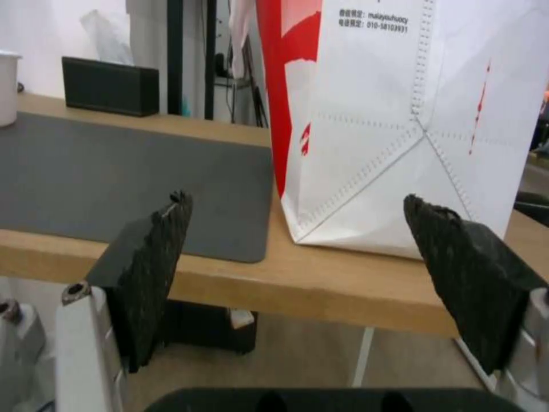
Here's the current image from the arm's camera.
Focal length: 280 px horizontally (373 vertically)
Input: Are the camera and the takeout bag located at [401, 126] separated by more than 600 millimetres? Reply YES or NO.
Output: NO
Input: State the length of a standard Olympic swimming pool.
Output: A standard Olympic swimming pool is 50 metres long.
Input: What's the distance from my viewpoint to point [288, 76]? Spell it out.
Output: two hundred seventy-three millimetres
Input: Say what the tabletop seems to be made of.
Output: Light-coloured wood
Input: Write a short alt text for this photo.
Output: A robot gripper faces a table holding a large white and red bag and a dark grey mat.
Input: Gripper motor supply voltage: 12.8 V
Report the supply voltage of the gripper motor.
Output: The gripper motor supply voltage is 12.8 V.
Input: I want to know how far the spot located at [110, 86] is from the camera. Spell it out.
Output: seven hundred thirty-nine millimetres
Input: does the mat located at [114, 177] sit further than 200 millimetres away from the lens
Reply YES or NO.
Output: YES
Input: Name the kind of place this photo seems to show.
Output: An indoor room, possibly a workspace
